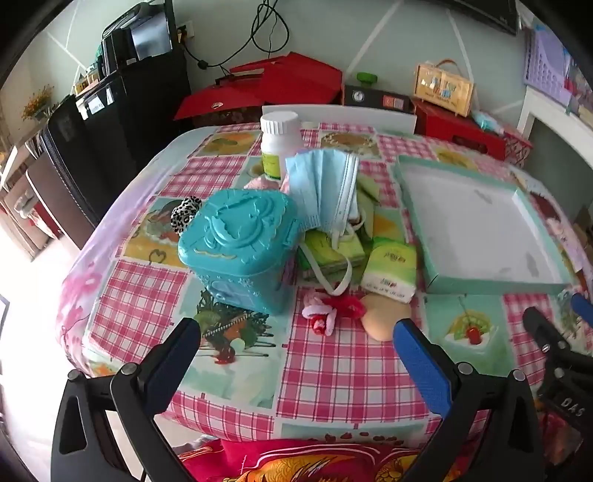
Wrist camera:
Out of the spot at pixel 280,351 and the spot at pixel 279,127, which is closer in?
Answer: That would be the spot at pixel 280,351.
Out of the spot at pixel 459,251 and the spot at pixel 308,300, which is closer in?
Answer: That would be the spot at pixel 308,300.
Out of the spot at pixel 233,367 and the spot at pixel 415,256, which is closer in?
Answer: That would be the spot at pixel 233,367.
